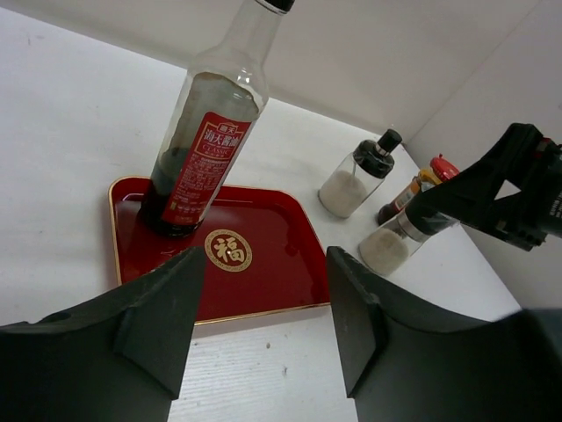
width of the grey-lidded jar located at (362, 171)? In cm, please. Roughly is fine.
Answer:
Approx. 6 cm
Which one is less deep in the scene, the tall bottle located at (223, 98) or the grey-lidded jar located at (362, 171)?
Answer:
The tall bottle
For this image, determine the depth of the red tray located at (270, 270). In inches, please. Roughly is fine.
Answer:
Approx. 15 in
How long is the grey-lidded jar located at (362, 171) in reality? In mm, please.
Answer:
Approx. 146 mm
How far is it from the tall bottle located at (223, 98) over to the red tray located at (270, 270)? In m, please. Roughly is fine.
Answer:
Approx. 0.20 m
